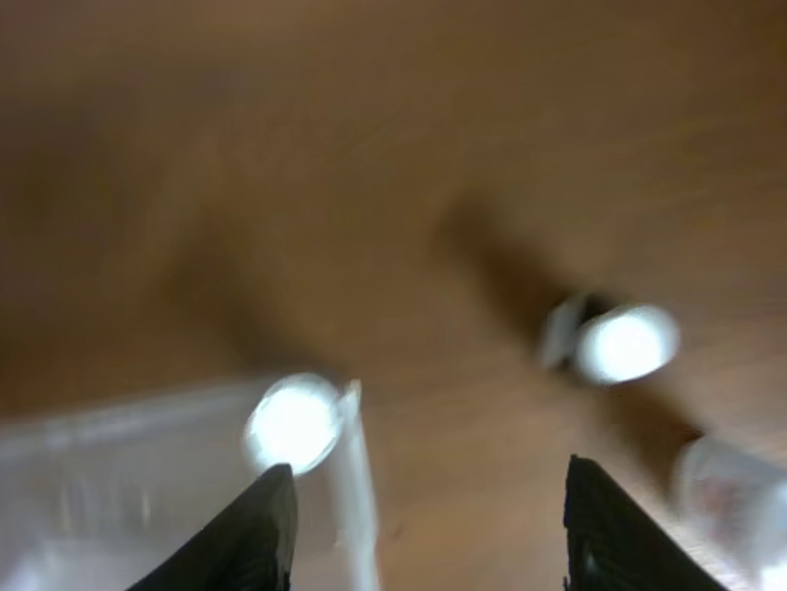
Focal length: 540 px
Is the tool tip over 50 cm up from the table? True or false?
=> False.
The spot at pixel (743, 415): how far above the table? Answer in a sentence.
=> It's 0.0 cm up.
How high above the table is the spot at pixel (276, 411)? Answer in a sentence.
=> Its height is 14.1 cm.
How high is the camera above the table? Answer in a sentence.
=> The camera is at 35.1 cm.
